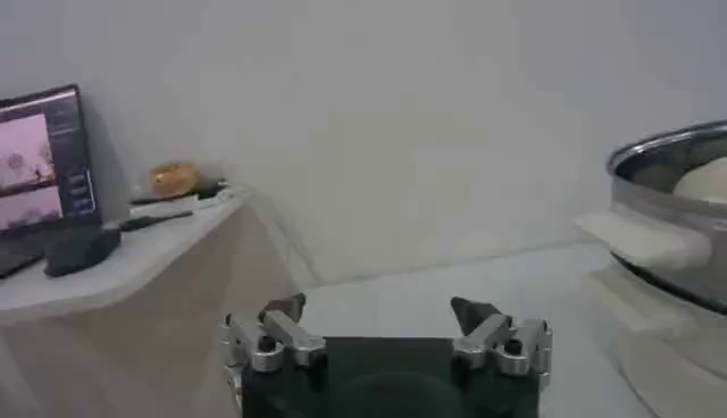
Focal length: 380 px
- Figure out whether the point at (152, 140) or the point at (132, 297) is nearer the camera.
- the point at (152, 140)
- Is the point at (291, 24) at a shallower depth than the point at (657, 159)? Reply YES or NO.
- NO
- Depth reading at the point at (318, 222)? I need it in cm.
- 69.8 cm
